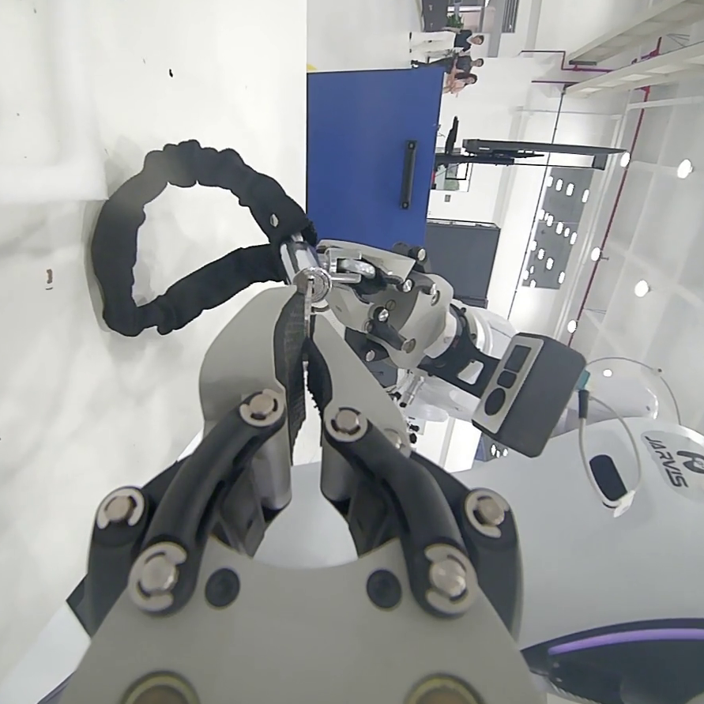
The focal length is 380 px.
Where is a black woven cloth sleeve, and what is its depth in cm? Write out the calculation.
Pixel: (196, 163)
Endpoints: (151, 152), (223, 302)
Span in the image = sqrt((223 - 151)^2 + (302 - 152)^2) = 166 px
Physical span ≈ 10.9 cm
Depth = focal length * physical span / span in the image = 380 * 10.9 / 166 = 25.0 cm
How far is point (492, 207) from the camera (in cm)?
561.3
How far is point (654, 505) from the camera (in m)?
0.31
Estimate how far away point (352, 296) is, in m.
0.25
